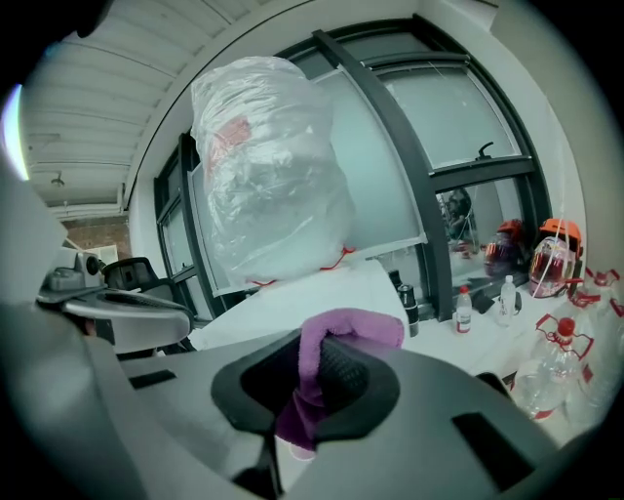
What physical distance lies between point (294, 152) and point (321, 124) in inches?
3.03

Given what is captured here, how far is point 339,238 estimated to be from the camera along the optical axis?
0.214m

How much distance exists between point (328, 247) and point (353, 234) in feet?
1.912

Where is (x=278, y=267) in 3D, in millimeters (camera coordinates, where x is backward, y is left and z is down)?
(-197, 47, 17)

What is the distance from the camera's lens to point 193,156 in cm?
111.9

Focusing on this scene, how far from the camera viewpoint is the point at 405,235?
65.8 centimetres

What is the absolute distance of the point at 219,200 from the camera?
6.98 inches

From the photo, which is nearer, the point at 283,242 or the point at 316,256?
the point at 283,242

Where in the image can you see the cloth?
(346,327)

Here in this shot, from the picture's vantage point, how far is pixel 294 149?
0.518 feet

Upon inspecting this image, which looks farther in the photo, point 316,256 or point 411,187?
point 411,187

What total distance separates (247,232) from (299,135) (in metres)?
0.143

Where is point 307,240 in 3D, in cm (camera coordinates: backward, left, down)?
(-18.2, 0.6, -1.7)

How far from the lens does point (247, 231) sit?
6.80 inches

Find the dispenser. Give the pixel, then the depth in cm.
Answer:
(293, 298), 19.5 cm

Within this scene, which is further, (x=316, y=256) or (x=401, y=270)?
(x=401, y=270)

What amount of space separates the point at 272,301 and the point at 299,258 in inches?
3.06

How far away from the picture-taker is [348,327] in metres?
0.090

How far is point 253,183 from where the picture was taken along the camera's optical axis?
6.28 inches
